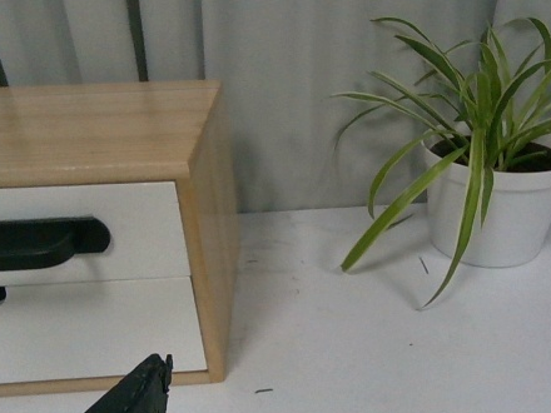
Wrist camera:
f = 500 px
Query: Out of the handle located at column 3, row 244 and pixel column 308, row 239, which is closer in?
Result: handle located at column 3, row 244
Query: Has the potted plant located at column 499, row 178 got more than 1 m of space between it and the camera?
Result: Nope
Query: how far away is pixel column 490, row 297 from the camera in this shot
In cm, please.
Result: 52.4
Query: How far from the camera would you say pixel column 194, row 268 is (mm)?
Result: 387
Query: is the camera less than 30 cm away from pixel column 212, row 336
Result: Nope
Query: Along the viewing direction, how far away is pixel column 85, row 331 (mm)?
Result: 419
